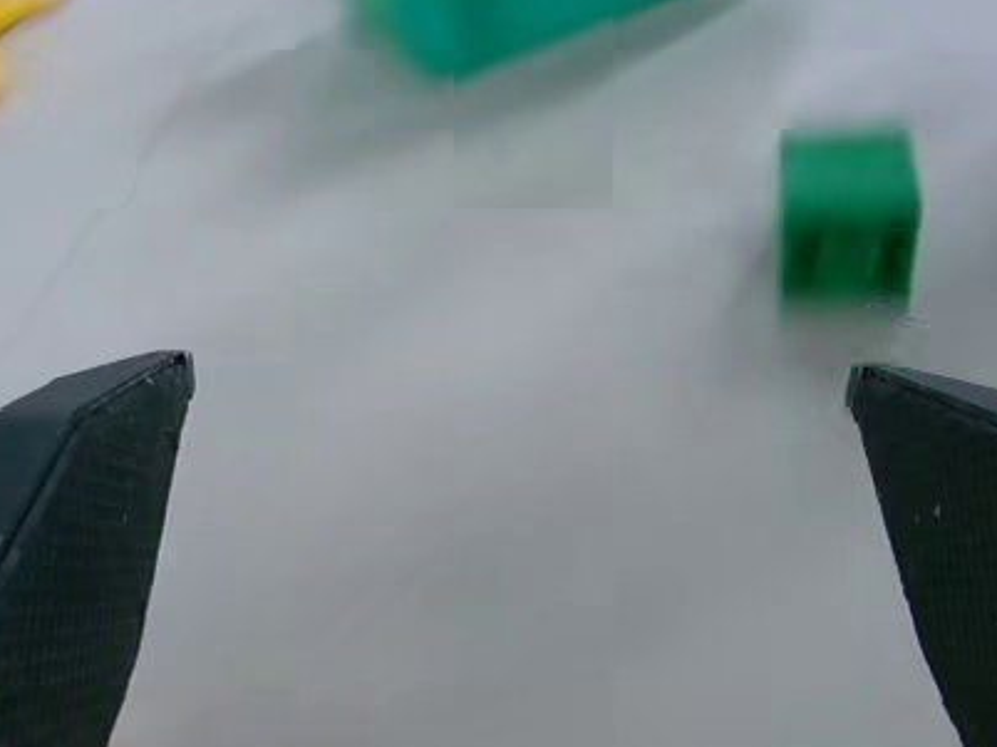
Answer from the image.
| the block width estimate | 3.2 centimeters. |
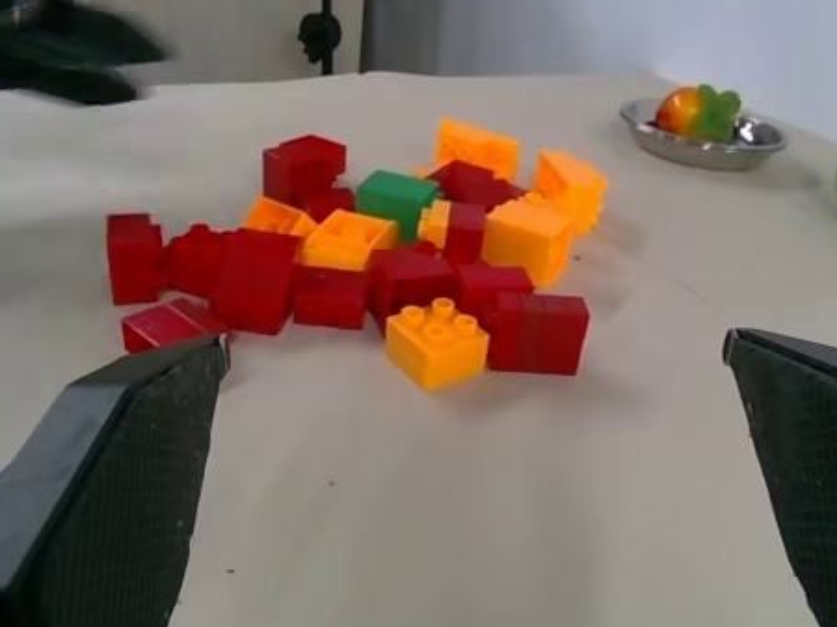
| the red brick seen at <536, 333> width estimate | 4.1 centimeters. |
